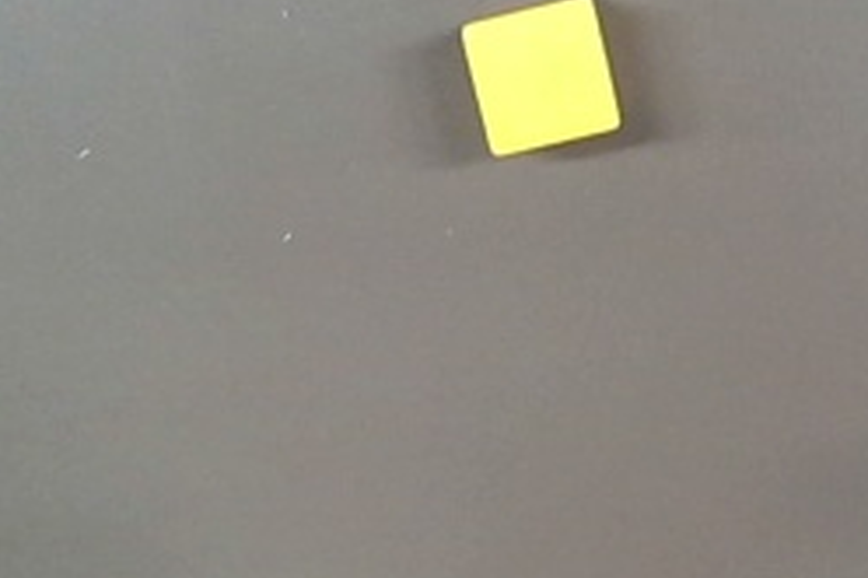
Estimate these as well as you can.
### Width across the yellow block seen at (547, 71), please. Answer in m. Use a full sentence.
The estimated width of the yellow block seen at (547, 71) is 0.052 m.

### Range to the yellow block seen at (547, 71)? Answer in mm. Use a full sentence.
From the viewpoint of this photo, the yellow block seen at (547, 71) is 499 mm away.

